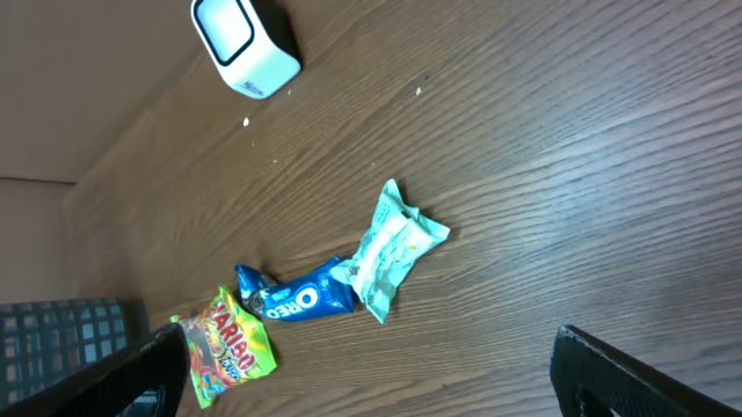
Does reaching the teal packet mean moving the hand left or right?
right
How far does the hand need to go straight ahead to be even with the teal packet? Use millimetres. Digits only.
226
